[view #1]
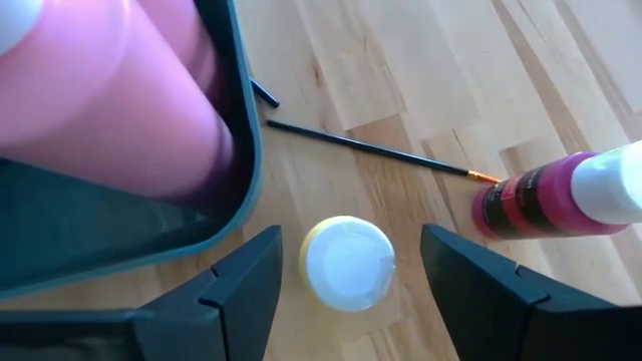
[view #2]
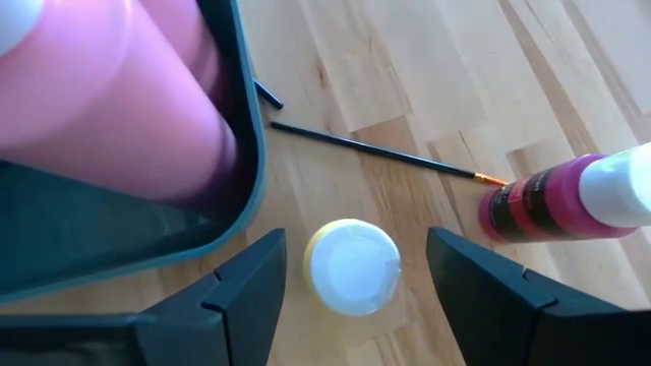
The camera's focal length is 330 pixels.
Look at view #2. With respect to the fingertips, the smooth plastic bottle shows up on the right side of the frame.
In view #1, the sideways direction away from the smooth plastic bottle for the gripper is left.
